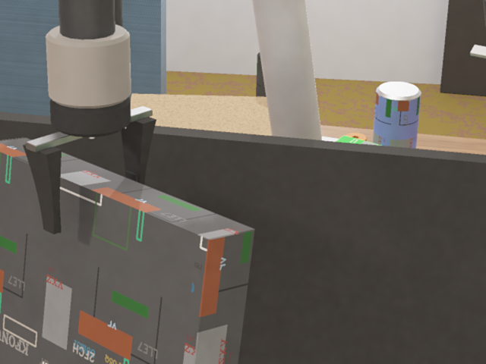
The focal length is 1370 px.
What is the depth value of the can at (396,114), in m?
2.01
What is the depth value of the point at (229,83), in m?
4.54
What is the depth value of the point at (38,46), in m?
3.32
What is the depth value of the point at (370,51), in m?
4.55
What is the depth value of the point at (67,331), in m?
1.18
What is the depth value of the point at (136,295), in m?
1.12
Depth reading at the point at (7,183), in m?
1.22
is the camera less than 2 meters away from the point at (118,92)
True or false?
true
